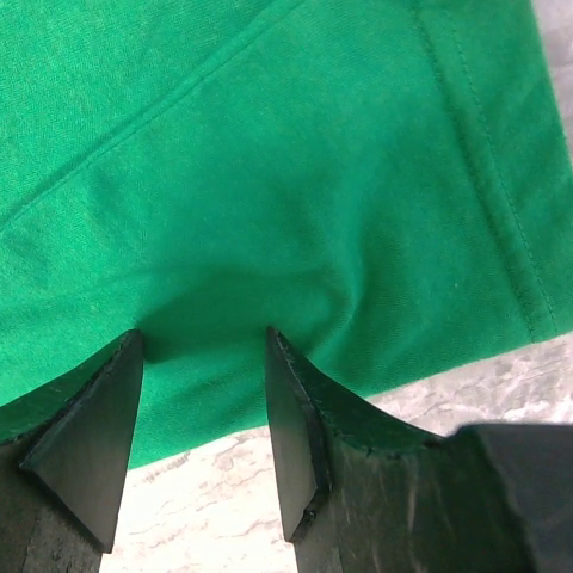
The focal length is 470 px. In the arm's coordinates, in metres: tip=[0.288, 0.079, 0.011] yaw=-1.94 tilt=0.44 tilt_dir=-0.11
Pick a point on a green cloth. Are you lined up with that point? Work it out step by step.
Green cloth: at (61, 173)
Going straight down, the gripper lands at: (202, 339)
Error right in the image ≈ -0.040 m
Error up in the image ≈ 0.052 m
Image right, in the arm's axes = (cos(yaw), sin(yaw)) = (cos(-1.94), sin(-1.94)) = (-0.361, -0.933)
Image up, in the arm's axes = (-sin(yaw), cos(yaw)) = (0.933, -0.361)
Move = error right × image right + error up × image up = -0.040 × (-0.361, -0.933) + 0.052 × (0.933, -0.361) = (0.063, 0.019) m
Goal = tip + move = (0.288, 0.079) + (0.063, 0.019) = (0.351, 0.098) m
Length of the move = √(0.063² + 0.019²) = 0.066 m
Lined up (within 0.02 m)? 0.066 ≥ 0.02, so no
